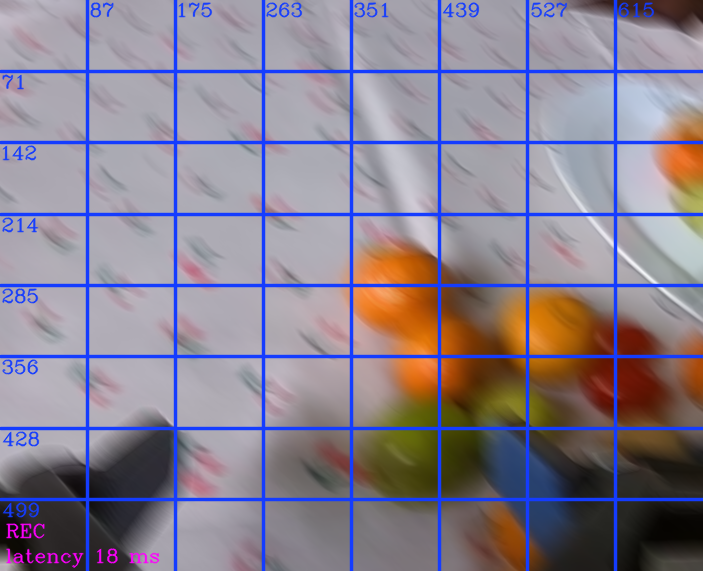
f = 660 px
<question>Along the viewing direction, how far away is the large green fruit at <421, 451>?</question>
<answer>Looking through the camera, the large green fruit at <421, 451> is about 174 mm away.</answer>
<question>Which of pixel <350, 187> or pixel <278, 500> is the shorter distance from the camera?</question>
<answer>When pixel <350, 187> and pixel <278, 500> are compared by distance to the camera, the closer is pixel <278, 500>.</answer>
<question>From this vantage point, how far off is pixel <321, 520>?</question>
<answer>The z-distance from the camera to pixel <321, 520> is 177 mm.</answer>
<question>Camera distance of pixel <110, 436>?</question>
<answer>Pixel <110, 436> sits 181 mm from the camera.</answer>
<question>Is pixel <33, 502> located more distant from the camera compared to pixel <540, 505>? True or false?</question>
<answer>False.</answer>
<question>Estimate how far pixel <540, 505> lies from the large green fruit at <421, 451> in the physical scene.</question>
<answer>distance from the large green fruit at <421, 451> to pixel <540, 505> is roughly 62 mm</answer>
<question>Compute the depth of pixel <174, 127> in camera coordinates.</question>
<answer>Looking through the camera, pixel <174, 127> is about 279 mm away.</answer>
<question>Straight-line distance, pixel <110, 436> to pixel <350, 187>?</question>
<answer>The real-world distance between pixel <110, 436> and pixel <350, 187> is approximately 142 mm.</answer>
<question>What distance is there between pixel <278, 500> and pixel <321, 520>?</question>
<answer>The real-world distance between pixel <278, 500> and pixel <321, 520> is approximately 13 mm.</answer>
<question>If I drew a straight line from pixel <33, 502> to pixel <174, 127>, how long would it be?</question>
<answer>The straight-line distance between pixel <33, 502> and pixel <174, 127> is 222 mm.</answer>
